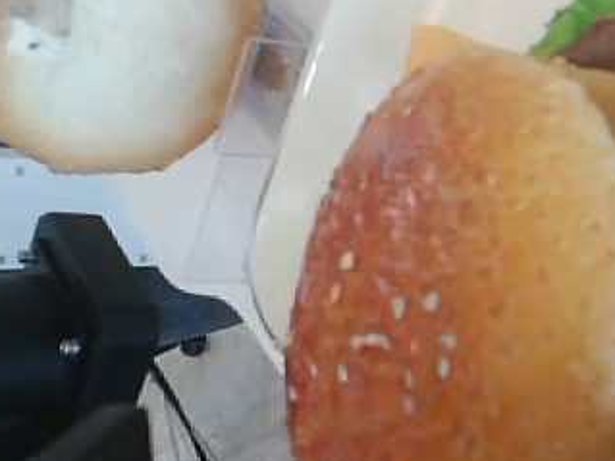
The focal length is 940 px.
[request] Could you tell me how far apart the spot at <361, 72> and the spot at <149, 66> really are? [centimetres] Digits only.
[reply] 7.5
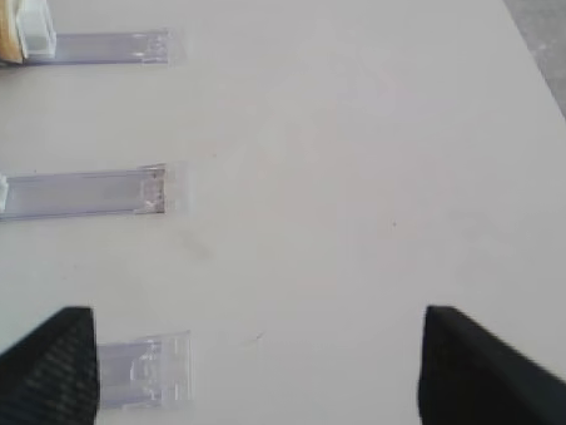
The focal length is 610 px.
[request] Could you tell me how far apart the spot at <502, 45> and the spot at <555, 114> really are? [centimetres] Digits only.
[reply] 8.1
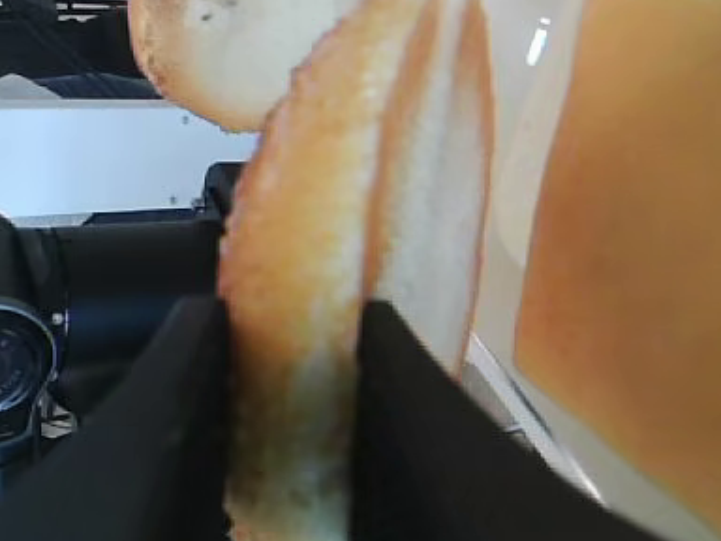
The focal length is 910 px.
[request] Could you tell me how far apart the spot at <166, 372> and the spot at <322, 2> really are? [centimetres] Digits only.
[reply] 22.1
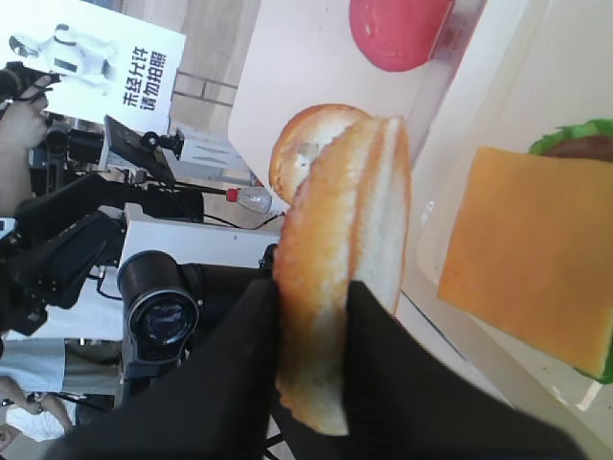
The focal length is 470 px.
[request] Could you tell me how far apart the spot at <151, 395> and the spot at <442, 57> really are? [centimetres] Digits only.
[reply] 32.4
